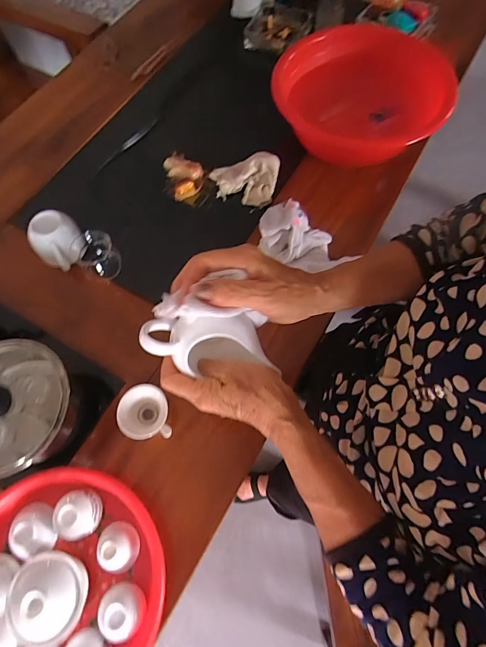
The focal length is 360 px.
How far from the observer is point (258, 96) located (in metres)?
0.777

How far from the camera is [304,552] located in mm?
1001

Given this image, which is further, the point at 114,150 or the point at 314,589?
the point at 314,589

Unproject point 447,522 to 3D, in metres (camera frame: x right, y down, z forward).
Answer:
(0.142, 0.138, 0.251)

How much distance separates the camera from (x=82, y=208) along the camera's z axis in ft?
2.076

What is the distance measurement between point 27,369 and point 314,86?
2.277ft

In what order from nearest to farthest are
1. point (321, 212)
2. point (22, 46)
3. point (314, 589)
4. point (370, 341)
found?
point (370, 341), point (321, 212), point (314, 589), point (22, 46)

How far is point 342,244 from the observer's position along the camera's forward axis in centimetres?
62.0

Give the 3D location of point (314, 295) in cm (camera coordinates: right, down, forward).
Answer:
(6.2, -2.5, 31.5)

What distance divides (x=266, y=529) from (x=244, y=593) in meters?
0.195

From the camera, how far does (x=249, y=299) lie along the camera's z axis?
0.294 meters

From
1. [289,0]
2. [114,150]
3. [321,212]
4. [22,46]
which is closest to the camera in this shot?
[321,212]

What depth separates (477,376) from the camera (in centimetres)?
22.9

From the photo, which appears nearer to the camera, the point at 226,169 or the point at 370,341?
the point at 370,341

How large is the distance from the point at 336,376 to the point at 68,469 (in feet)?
1.190

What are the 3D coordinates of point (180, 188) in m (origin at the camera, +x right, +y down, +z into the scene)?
(-0.110, -0.239, 0.639)

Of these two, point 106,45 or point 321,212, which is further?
point 106,45

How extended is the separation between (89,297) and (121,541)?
36.9 cm

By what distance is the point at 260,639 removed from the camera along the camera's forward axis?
1.016 meters

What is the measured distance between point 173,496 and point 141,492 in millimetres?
46

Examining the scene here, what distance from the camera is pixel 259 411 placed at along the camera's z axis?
0.967 ft

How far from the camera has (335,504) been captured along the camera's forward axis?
27.6 cm

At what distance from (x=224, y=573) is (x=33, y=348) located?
2.926 feet
